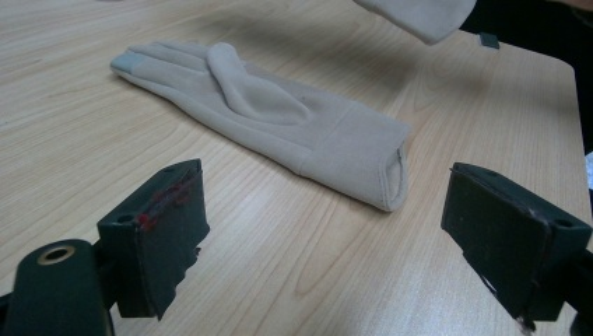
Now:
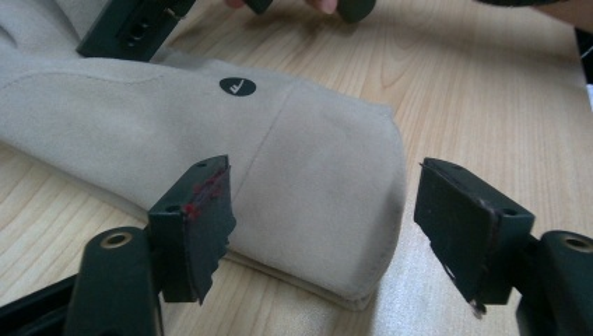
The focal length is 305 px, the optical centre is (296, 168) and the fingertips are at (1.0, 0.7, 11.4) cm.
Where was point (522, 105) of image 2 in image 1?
[522, 131]
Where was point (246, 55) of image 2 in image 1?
[322, 83]
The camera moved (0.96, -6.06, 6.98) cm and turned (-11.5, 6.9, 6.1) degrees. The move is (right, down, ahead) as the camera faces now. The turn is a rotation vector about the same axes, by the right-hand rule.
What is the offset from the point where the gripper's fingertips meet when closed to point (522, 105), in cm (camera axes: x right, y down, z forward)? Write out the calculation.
In image 1: (522, 131)
Lens distortion: small
With the camera's turn undone = (522, 131) rotated by (11.5, -6.9, -6.1) degrees = (471, 50)
Parallax in y = 50 - 105 = -55 px
Pixels from centre = 50 - 168 = -118 px
Depth = (focal length * move down - pixels from centre * move ahead) / parallax = (305 * (-6.06) - (-118) * 6.98) / (-55) = (-1848.3 - (-823.64)) / (-55) = -1024.66 / (-55) = 18.6 cm
Right of the camera = (x - centre x) * depth / focal length = (522 - 296) * 18.6 / 305 = 13.8 cm
Down from the camera = (y - centre y) * depth / focal length = (105 - 168) * 18.6 / 305 = -3.8 cm
Offset = (right, down, depth) - fingertips = (13.8, -3.8, 18.6) - (1.0, 0.7, 11.4) = (12.8, -4.5, 7.2) cm
Would closing now pinch that exact spot? no
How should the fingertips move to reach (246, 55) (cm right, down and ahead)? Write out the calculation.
In image 1: (322, 83)
Lens distortion: small
With the camera's turn undone = (322, 83) rotated by (11.5, -6.9, -6.1) degrees = (272, 12)
Parallax in y = 12 - 55 = -43 px
Pixels from centre = 12 - 168 = -156 px
Depth = (focal length * move down - pixels from centre * move ahead) / parallax = (305 * (-6.06) - (-156) * 6.98) / (-43) = (-1848.3 - (-1088.88)) / (-43) = -759.42 / (-43) = 17.7 cm
Right of the camera = (x - centre x) * depth / focal length = (246 - 296) * 17.7 / 305 = -2.9 cm
Down from the camera = (y - centre y) * depth / focal length = (55 - 168) * 17.7 / 305 = -6.6 cm
Offset = (right, down, depth) - fingertips = (-2.9, -6.6, 17.7) - (1.0, 0.7, 11.4) = (-3.9, -7.3, 6.3) cm
Would closing now pinch that exact spot? no
